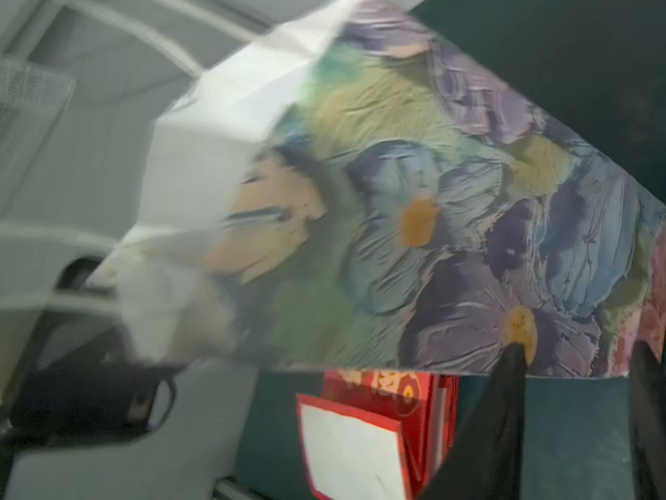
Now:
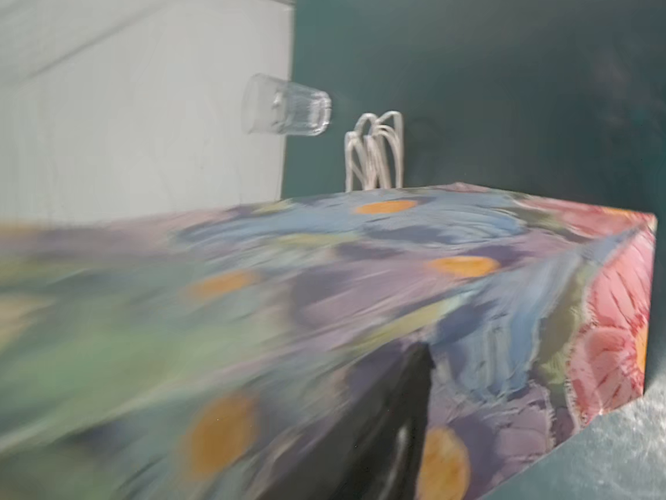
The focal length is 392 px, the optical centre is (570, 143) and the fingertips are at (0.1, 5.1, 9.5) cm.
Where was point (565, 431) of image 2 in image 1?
[600, 369]
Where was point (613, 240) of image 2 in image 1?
[656, 212]
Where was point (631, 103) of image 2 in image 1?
[651, 122]
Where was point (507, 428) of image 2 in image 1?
[566, 340]
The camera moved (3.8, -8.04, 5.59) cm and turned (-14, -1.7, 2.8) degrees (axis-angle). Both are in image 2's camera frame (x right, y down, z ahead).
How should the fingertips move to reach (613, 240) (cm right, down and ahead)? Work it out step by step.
In image 1: (656, 212)
Lens distortion: small
Without the rotation = (656, 212) rotated by (14, 1.7, -2.8) degrees = (668, 111)
Parallax in y = 111 - 240 = -129 px
Pixels from centre = 111 - 143 = -32 px
Depth = (focal length * move down - pixels from centre * move ahead) / parallax = (392 * (-8.04) - (-32) * 5.59) / (-129) = (-3151.68 - (-178.88)) / (-129) = -2972.8 / (-129) = 23.0 cm
Right of the camera ≈ 2.5 cm
Down from the camera ≈ 5.3 cm
From the fingertips = (right, down, depth) - fingertips = (2.5, 5.3, 23.0) - (0.1, 5.1, 9.5) = (2.4, 0.2, 13.5) cm
Between the fingers? no
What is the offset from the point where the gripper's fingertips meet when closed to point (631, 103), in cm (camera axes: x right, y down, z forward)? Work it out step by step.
In image 1: (651, 122)
Lens distortion: small
Without the rotation = (651, 122) rotated by (14, 1.7, -2.8) degrees = (664, 18)
Parallax in y = 18 - 103 = -85 px
Pixels from centre = 18 - 143 = -125 px
Depth = (focal length * move down - pixels from centre * move ahead) / parallax = (392 * (-8.04) - (-125) * 5.59) / (-85) = (-3151.68 - (-698.75)) / (-85) = -2452.93 / (-85) = 28.9 cm
Right of the camera ≈ 4.5 cm
Down from the camera ≈ -2.7 cm
From the fingertips = (right, down, depth) - fingertips = (4.5, -2.7, 28.9) - (0.1, 5.1, 9.5) = (4.4, -7.8, 19.4) cm
Between the fingers? no
